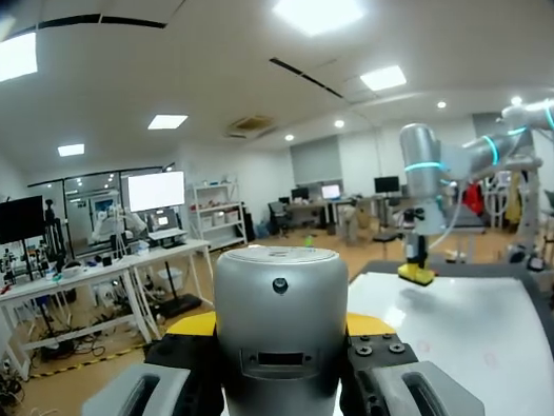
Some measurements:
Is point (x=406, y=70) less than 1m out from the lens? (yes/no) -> no
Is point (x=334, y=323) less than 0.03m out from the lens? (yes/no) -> no
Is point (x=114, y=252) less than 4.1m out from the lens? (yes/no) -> yes
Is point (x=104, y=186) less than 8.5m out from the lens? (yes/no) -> yes
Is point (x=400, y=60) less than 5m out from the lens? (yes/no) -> yes
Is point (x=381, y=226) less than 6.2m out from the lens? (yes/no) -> yes
